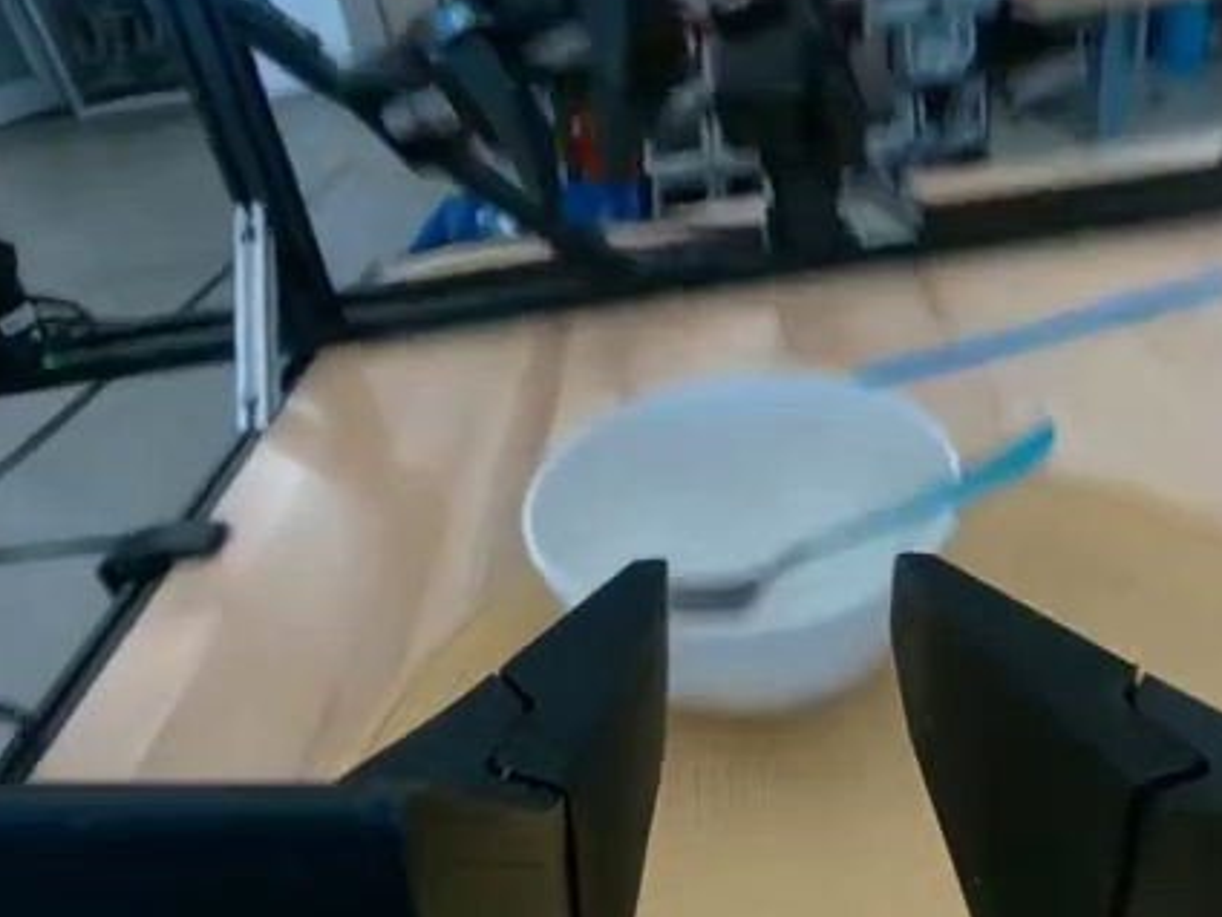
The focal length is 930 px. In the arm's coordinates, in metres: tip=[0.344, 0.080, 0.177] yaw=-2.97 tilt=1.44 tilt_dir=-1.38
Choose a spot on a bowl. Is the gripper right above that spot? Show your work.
Bowl: pixel (739, 557)
Going straight down, the gripper lands: below the picture
Error right in the picture ≈ -0.017 m
Error up in the picture ≈ 0.221 m
Picture right, in the arm's axes = (cos(yaw), sin(yaw)) = (cos(-2.97), sin(-2.97)) = (-0.985, -0.171)
Picture up, in the arm's axes = (-sin(yaw), cos(yaw)) = (0.171, -0.985)
Move = error right * picture right + error up * picture up = -0.017 * (-0.985, -0.171) + 0.221 * (0.171, -0.985) = (0.055, -0.215) m
Goal = tip + move = (0.344, 0.080) + (0.055, -0.215) = (0.399, -0.135) m
Distance to move = sqrt(0.055^2 + (-0.215)^2) = 0.222 m
Lined up (within 0.02 m)? 0.222 >= 0.02, so no
